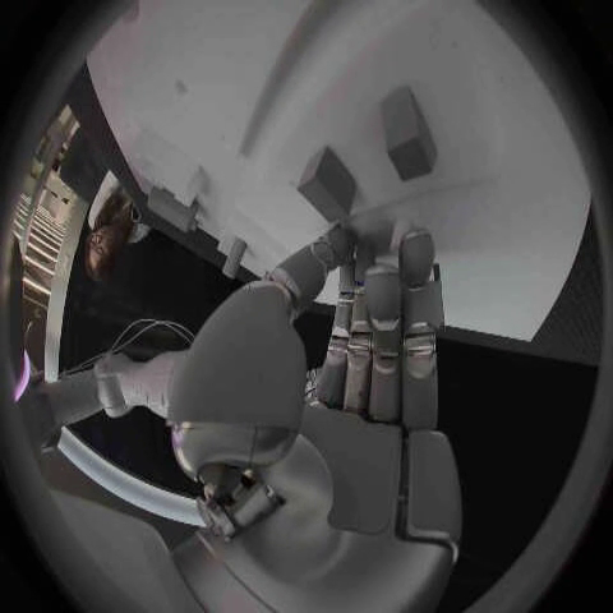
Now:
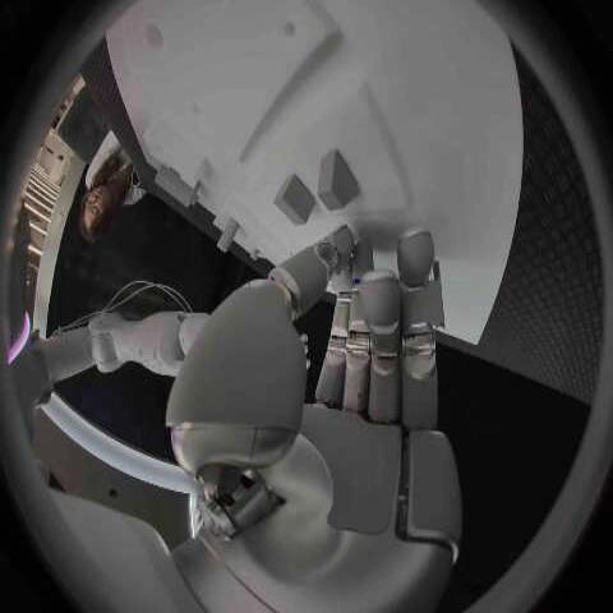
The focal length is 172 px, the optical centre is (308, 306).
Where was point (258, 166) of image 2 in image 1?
[267, 157]
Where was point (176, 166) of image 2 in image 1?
[170, 184]
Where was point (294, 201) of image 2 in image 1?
[326, 185]
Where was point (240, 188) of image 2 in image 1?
[244, 196]
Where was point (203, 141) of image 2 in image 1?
[195, 140]
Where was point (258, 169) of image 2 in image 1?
[267, 161]
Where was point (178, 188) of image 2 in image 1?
[173, 210]
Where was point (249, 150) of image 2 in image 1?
[254, 134]
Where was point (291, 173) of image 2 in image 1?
[317, 150]
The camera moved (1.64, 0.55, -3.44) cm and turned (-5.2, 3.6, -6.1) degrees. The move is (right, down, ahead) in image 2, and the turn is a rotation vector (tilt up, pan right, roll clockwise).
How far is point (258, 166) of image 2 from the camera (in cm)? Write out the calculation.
In image 1: (267, 157)
Lens distortion: too large to triangulate
Depth ≈ 11.1 cm
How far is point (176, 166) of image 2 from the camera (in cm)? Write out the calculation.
In image 1: (170, 184)
Lens distortion: too large to triangulate
Depth ≈ 14.6 cm
